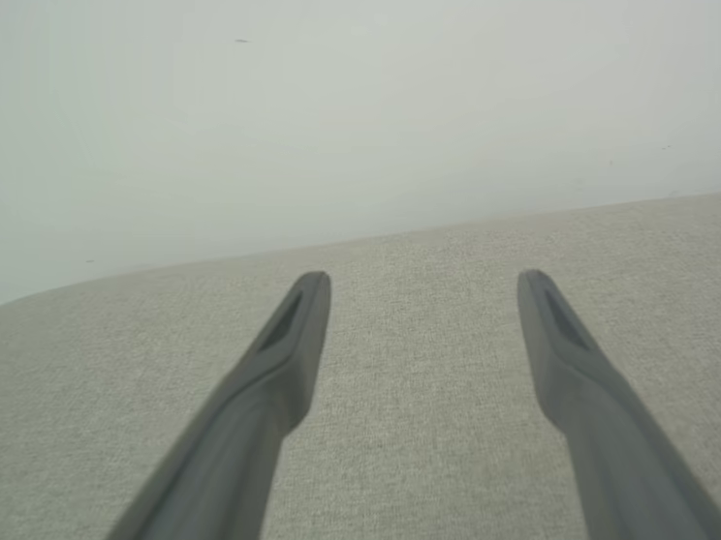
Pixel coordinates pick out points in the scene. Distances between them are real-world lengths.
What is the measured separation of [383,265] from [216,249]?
1.136ft

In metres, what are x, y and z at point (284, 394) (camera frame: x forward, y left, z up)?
(0.084, 0.012, -0.021)

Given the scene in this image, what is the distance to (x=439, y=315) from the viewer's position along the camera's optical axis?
0.963ft

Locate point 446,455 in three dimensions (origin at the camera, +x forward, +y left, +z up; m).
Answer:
(0.208, -0.038, -0.082)

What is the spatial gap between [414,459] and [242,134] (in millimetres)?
462

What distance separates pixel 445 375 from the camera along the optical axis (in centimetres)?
24.8

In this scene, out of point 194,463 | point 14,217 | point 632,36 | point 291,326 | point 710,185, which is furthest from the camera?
point 14,217

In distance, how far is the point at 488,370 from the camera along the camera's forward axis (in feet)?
0.80

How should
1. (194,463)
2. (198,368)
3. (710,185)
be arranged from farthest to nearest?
(710,185), (198,368), (194,463)

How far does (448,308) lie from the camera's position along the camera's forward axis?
0.30 metres

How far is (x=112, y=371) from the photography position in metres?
0.32

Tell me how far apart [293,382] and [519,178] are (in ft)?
1.80

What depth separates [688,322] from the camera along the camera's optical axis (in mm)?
237

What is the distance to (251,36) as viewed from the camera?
516 mm

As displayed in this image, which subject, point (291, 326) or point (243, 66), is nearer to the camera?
point (291, 326)

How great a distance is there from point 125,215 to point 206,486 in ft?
2.10

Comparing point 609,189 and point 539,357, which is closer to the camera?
point 539,357

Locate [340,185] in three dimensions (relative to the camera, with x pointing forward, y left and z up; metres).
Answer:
(0.593, 0.022, 0.106)

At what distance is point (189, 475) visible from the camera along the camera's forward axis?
6.7 centimetres

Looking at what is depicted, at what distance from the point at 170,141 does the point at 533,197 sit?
446 millimetres

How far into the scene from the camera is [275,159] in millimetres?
583

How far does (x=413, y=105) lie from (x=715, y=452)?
0.46 metres

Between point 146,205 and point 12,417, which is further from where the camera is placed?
point 146,205
